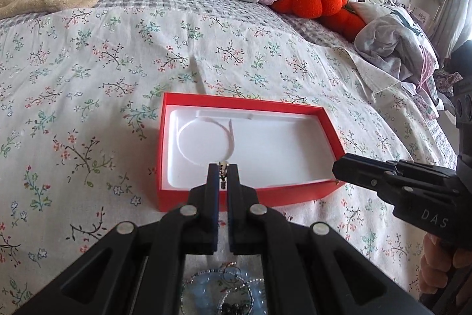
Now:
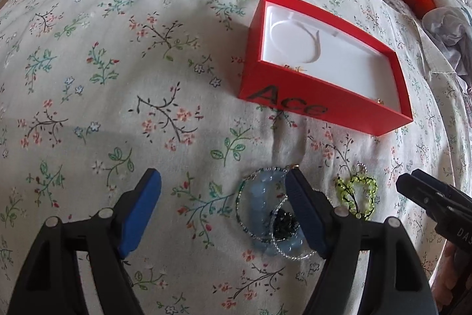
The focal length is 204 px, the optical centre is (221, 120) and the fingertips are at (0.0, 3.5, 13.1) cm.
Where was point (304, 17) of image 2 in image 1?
[213, 111]
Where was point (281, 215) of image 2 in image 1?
[226, 308]
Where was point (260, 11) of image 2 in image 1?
[161, 123]
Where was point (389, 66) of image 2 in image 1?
[319, 124]
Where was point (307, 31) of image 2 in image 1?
[218, 124]
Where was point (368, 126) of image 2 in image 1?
[308, 194]
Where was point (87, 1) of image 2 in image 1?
[17, 116]
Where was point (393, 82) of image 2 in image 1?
[325, 140]
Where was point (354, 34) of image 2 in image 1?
[271, 109]
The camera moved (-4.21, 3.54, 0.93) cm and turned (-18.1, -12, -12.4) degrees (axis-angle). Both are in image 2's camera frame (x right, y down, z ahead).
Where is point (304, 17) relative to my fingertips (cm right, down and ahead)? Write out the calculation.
Same point in image 1: (213, 111)
Lens distortion: too large to triangulate
Depth ~ 17.1 cm
Right of the camera ~ 8.2 cm
Down from the camera ~ -10.1 cm
From the fingertips = (right, down, depth) - fingertips = (8.2, -10.1, 17.1) - (0.0, 3.5, 13.1) = (8.2, -13.6, 4.0) cm
Between the fingers? no
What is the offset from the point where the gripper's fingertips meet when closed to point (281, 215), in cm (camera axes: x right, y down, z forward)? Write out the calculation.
Same point in image 1: (226, 308)
Lens distortion: too large to triangulate
Depth ~ 14.0 cm
Right of the camera ~ 4.6 cm
Down from the camera ~ 7.3 cm
From the fingertips = (right, down, depth) - fingertips = (4.6, 7.3, 14.0) - (0.0, 3.5, 13.1) = (4.6, 3.8, 0.9) cm
Between the fingers? no
